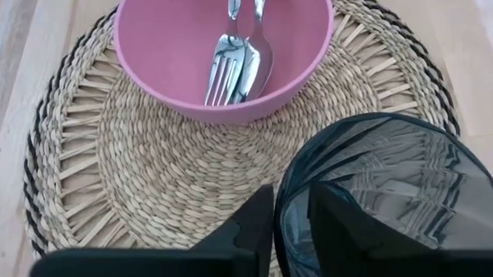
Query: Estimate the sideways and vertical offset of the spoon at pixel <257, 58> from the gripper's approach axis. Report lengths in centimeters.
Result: 1.5 to the left, then 4.7 up
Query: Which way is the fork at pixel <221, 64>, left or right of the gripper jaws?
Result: left
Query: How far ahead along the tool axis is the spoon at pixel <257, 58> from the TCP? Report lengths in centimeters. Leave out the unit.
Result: 13.9
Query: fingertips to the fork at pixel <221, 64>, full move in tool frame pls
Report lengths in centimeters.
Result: 4.6 to the left, then 4.2 up, then 14.6 forward
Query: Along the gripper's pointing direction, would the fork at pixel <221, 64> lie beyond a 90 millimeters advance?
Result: yes
